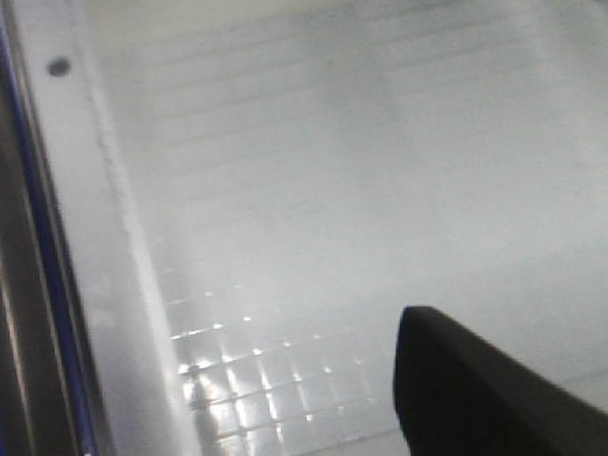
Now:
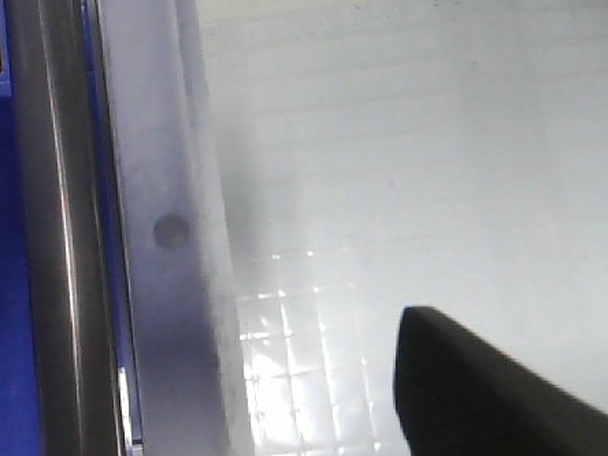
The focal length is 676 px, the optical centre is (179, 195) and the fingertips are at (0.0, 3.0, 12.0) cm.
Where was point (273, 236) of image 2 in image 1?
[186, 215]
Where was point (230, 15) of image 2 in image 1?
[126, 42]
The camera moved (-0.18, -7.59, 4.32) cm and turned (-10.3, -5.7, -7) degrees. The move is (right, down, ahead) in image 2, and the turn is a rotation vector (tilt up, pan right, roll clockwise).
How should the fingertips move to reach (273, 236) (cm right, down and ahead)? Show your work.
Same point in image 1: (186, 215)
Lens distortion: small
Corrected for the turn = (186, 215) rotated by (10.3, 5.7, 7) degrees = (259, 98)
Shift in y = 98 - 236 = -138 px
Pixels from centre = 98 - 195 = -97 px
Depth = (focal length × move down - pixels from centre × move ahead) / shift = (676 × (-7.59) - (-97) × 4.32) / (-138) = (-5130.84 - (-419.04)) / (-138) = -4711.8 / (-138) = 34.1 cm
Right of the camera = (x - centre x) × depth / focal length = (273 - 179) × 34.1 / 676 = 4.7 cm
Down from the camera = (y - centre y) × depth / focal length = (236 - 195) × 34.1 / 676 = 2.1 cm
Offset = (right, down, depth) - fingertips = (4.7, 2.1, 34.1) - (0.0, 3.0, 12.0) = (4.7, -0.9, 22.1) cm
Between the fingers? no
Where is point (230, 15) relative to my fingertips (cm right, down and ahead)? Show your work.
Same point in image 1: (126, 42)
Lens distortion: small
Corrected for the turn = (126, 42) rotated by (10.3, 5.7, 7) degrees = (220, -94)
Shift in y = -94 - 15 = -109 px
Pixels from centre = -94 - 195 = -289 px
Depth = (focal length × move down - pixels from centre × move ahead) / shift = (676 × (-7.59) - (-289) × 4.32) / (-109) = (-5130.84 - (-1248.48)) / (-109) = -3882.36 / (-109) = 35.6 cm
Right of the camera = (x - centre x) × depth / focal length = (230 - 179) × 35.6 / 676 = 2.7 cm
Down from the camera = (y - centre y) × depth / focal length = (15 - 195) × 35.6 / 676 = -9.5 cm
Offset = (right, down, depth) - fingertips = (2.7, -9.5, 35.6) - (0.0, 3.0, 12.0) = (2.7, -12.5, 23.6) cm
Between the fingers? no
